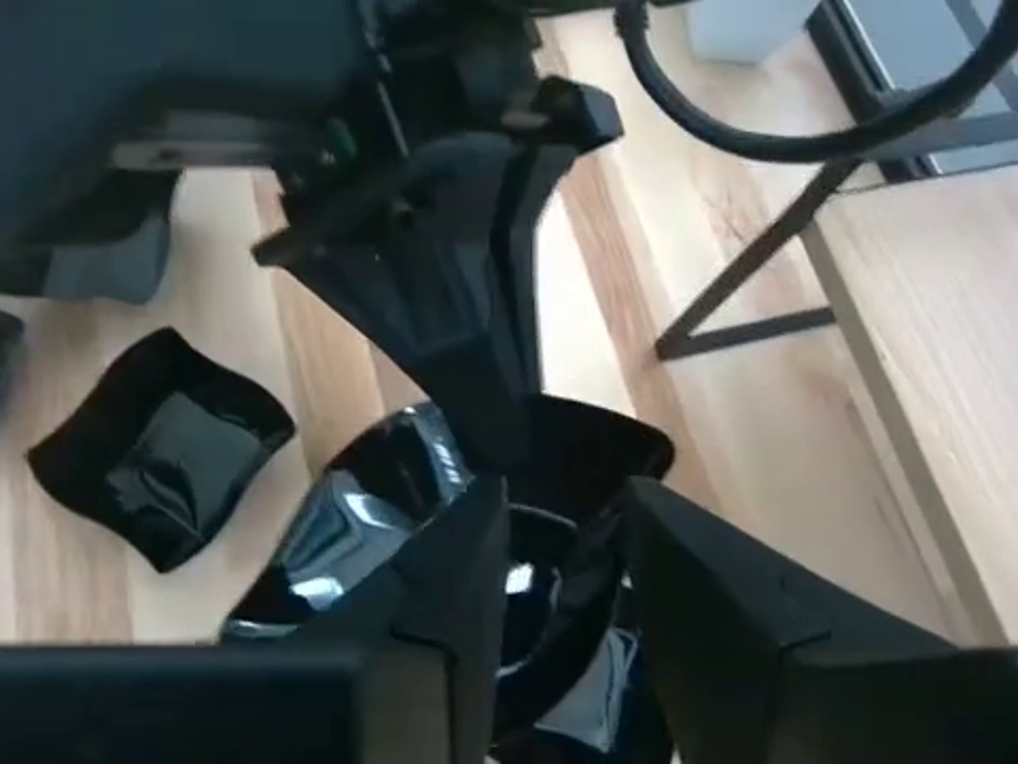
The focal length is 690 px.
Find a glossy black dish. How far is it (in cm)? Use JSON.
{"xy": [149, 463], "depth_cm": 31.6}
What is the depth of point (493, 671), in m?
0.09
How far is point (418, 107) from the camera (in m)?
0.14
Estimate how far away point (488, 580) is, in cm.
7.8
